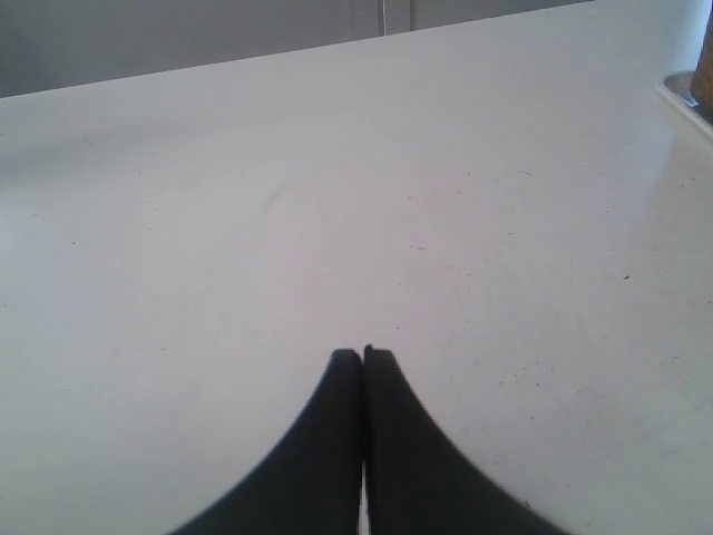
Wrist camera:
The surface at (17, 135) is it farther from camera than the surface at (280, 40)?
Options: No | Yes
No
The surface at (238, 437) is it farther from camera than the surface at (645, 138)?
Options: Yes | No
No
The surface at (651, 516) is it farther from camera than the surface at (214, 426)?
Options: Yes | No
No
